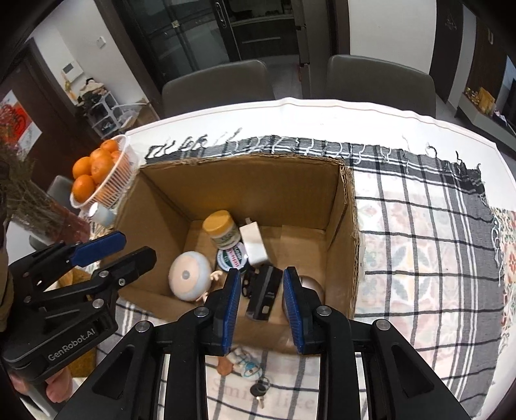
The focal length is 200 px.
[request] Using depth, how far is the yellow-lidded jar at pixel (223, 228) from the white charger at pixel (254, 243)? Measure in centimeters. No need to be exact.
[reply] 4 cm
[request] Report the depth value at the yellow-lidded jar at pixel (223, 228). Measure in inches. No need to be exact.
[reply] 10 in
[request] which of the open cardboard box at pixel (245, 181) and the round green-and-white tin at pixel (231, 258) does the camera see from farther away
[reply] the round green-and-white tin
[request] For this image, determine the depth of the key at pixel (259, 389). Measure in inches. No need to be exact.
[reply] 8 in
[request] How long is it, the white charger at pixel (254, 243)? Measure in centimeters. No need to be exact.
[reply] 5 cm
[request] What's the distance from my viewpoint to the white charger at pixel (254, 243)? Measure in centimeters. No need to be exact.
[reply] 24 cm
